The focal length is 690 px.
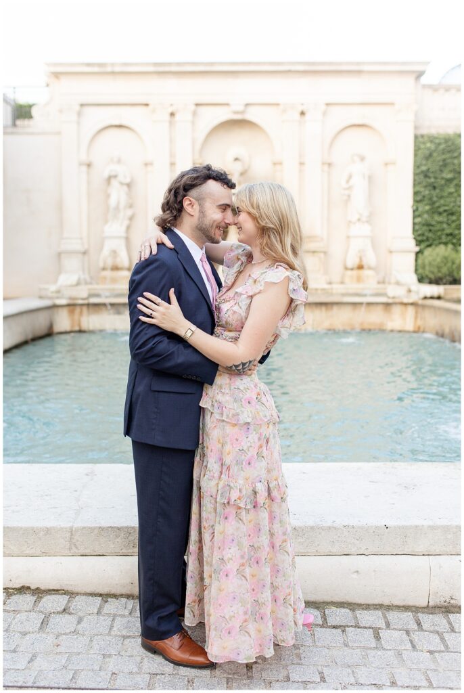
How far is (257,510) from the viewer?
94.4 inches

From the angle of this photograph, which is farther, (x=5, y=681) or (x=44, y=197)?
(x=44, y=197)

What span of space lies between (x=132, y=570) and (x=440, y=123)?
16.3 m

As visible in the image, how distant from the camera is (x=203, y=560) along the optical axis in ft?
8.25

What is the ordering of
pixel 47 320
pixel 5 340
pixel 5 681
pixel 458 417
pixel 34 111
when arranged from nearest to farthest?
pixel 5 681, pixel 458 417, pixel 5 340, pixel 47 320, pixel 34 111

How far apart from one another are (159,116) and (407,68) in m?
5.72

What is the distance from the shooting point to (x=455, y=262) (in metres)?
15.0

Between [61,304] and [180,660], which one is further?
[61,304]

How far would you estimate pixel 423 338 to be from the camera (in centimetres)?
1180

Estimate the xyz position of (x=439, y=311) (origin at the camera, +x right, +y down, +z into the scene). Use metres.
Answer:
(3.59, -0.60, 11.98)

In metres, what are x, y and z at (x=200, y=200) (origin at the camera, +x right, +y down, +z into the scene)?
(-0.11, -0.53, 2.52)

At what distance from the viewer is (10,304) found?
12.2 metres

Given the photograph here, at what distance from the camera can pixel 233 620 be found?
235 cm

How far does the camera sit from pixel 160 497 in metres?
2.48

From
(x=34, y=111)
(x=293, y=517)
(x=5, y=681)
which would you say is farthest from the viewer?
(x=34, y=111)

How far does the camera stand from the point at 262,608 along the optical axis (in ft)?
7.87

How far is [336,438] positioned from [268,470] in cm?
314

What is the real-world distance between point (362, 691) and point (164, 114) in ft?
49.4

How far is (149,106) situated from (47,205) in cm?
338

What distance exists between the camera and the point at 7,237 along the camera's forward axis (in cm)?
1667

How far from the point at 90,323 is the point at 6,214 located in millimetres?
5533

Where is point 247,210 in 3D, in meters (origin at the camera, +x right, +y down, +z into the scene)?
(0.05, -0.46, 2.34)

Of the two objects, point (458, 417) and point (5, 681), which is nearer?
point (5, 681)
